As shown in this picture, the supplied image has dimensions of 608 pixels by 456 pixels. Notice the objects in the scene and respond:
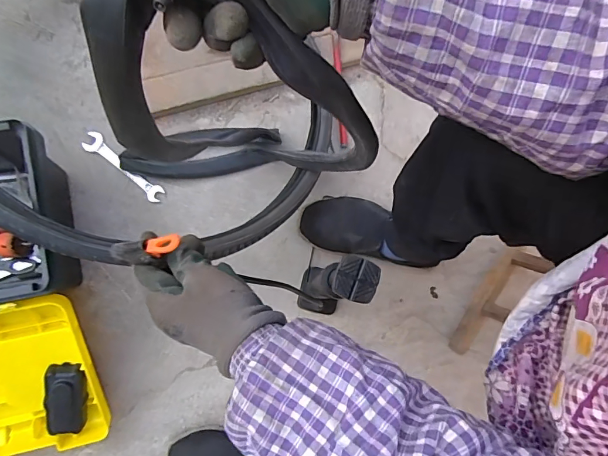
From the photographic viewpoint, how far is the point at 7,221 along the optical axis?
48.5 cm

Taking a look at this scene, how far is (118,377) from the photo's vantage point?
658 millimetres

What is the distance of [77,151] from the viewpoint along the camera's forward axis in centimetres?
70.9

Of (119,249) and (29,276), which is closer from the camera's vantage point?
(119,249)

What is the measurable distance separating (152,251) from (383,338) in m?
0.497

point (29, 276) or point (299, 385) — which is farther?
point (29, 276)

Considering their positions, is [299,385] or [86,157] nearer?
[299,385]

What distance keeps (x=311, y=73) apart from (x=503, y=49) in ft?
0.388

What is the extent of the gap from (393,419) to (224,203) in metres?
0.524

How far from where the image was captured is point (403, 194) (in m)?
0.508

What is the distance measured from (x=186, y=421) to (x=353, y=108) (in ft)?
1.869

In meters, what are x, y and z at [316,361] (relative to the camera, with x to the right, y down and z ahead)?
(0.009, 0.093, 0.290)

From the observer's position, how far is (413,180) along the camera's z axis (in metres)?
0.481

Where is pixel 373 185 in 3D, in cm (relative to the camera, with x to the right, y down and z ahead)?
(12.7, -7.8, 77.1)

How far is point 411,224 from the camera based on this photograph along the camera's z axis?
1.759 ft

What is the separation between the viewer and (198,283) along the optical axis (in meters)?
0.331

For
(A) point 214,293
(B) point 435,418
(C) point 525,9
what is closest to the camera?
(C) point 525,9

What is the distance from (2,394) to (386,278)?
60.7cm

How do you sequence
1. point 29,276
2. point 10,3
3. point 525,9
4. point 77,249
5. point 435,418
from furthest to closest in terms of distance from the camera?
point 10,3 → point 29,276 → point 77,249 → point 435,418 → point 525,9

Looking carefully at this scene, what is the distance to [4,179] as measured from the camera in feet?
2.110

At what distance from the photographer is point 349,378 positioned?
11.14 inches

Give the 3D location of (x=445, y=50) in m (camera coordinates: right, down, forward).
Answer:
(0.075, -0.093, 0.222)

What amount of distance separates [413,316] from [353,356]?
1.571 feet
